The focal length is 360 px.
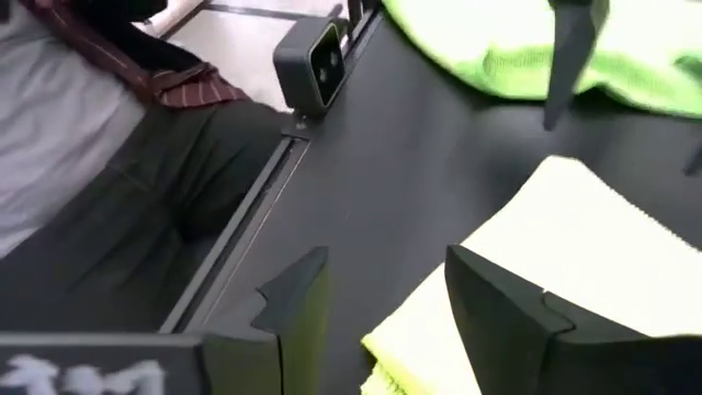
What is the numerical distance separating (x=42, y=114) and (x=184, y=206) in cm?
20.5

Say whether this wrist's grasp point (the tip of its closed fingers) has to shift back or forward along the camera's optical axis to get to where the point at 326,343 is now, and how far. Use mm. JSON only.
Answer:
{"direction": "forward", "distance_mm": 54}

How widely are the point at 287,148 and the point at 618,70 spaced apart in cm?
22.5

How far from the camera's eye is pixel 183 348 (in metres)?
0.034

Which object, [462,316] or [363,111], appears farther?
[363,111]

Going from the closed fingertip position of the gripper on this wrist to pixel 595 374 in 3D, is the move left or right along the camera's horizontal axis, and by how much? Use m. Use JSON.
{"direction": "right", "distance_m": 0.023}

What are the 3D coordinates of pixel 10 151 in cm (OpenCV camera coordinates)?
(-42.1, -5.6, 43.1)

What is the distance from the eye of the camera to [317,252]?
99 mm

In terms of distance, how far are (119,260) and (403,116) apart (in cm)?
42.1

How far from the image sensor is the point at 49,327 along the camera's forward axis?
41.4cm

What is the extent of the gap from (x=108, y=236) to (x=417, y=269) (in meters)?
0.450

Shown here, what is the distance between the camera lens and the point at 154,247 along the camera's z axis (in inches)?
19.07

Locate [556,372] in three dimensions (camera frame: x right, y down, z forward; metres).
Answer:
(0.033, 0.028, 0.057)

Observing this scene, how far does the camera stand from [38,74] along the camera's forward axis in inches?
17.53

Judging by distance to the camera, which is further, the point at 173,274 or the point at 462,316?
the point at 173,274

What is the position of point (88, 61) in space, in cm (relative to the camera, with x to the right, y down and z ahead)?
(-37.5, -19.2, 49.7)

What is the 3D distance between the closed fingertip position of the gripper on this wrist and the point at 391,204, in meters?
0.096

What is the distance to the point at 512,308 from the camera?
6.8 cm

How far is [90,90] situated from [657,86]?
2.070ft

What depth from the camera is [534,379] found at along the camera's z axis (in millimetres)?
62

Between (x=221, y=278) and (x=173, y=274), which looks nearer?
(x=221, y=278)

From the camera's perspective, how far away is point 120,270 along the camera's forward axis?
0.451 m

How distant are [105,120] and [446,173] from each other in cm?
51.8

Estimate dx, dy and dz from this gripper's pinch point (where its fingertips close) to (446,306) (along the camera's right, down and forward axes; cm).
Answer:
(3.3, 3.2, 5.5)

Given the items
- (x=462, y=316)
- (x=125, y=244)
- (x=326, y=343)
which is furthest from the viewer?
(x=125, y=244)

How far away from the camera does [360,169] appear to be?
221mm

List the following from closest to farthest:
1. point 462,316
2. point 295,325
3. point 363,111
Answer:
point 295,325 → point 462,316 → point 363,111
